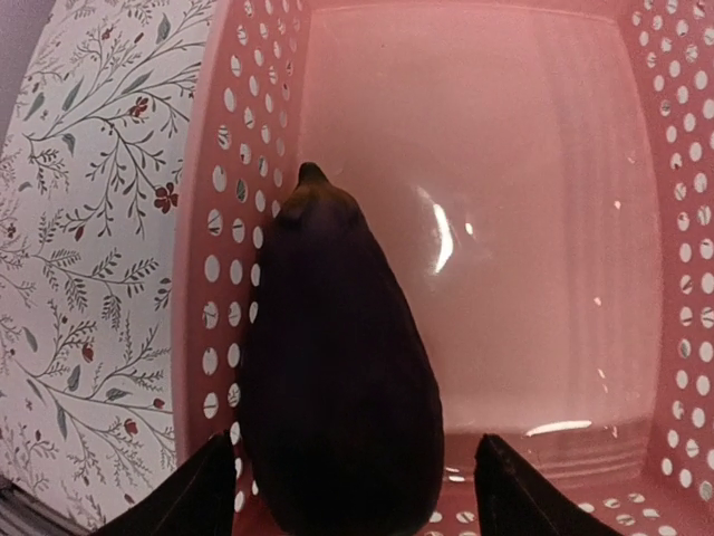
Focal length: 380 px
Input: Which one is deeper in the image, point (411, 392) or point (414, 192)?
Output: Point (414, 192).
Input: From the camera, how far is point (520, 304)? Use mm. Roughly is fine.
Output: Roughly 162 mm.
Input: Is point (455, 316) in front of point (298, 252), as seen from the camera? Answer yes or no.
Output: No.
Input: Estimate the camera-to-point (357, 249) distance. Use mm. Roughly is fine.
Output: Roughly 129 mm.
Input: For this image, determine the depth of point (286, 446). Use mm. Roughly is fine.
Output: Roughly 104 mm.
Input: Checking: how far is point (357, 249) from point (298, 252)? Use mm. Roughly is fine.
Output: Roughly 20 mm.
